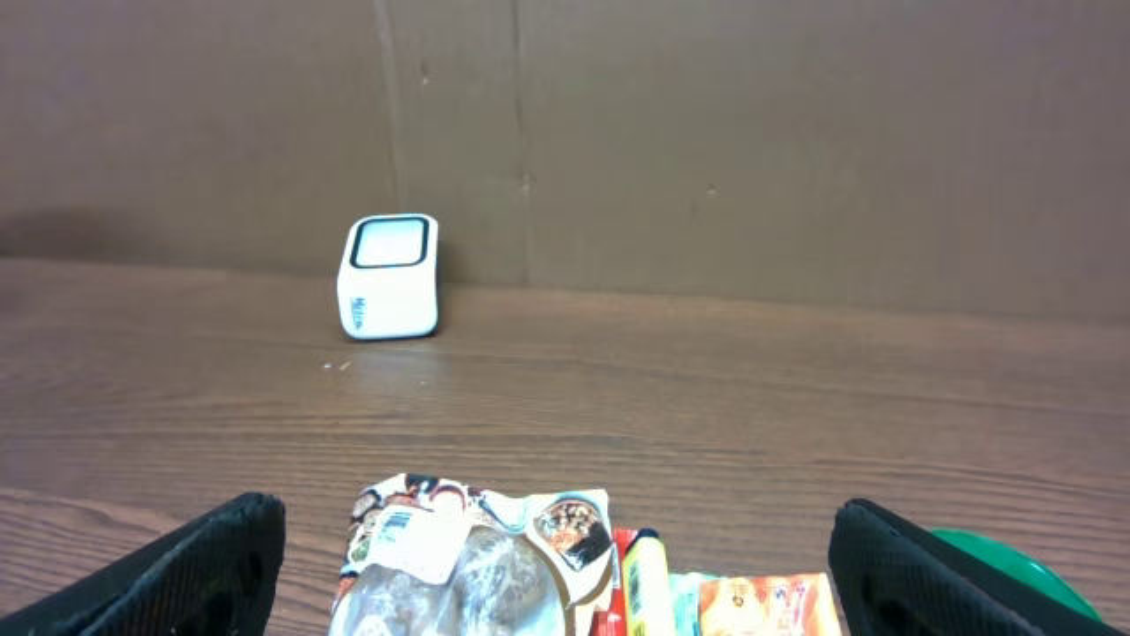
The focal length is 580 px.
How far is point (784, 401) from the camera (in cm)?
44.1
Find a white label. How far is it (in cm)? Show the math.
Location: (421, 536)
Edge pixels: (408, 572), (428, 510)
Size in pixels = √((428 − 408)² + (572 − 510)²) = 65 px
Real size ≈ 3.3 cm
Depth = focal length × real size / size in pixels = 580 × 3.3 / 65 = 29.4 cm
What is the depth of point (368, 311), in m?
0.530
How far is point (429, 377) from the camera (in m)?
0.483
